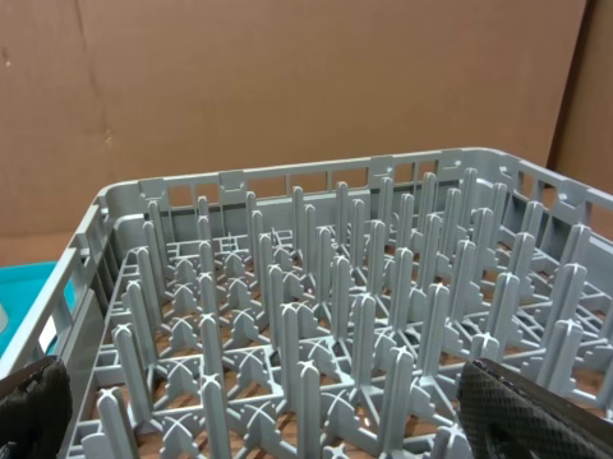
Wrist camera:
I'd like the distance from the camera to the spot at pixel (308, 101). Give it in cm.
Its depth is about 57.3 centimeters.
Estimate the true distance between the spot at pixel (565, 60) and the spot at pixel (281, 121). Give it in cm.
Estimated: 40.8 centimeters.
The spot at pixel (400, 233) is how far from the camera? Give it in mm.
Approximately 515 millimeters.
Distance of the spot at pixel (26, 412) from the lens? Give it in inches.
The camera is 2.9 inches from the spot at pixel (26, 412).
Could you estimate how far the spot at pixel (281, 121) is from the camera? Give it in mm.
The depth is 578 millimeters.
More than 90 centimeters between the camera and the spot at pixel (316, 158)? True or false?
False.
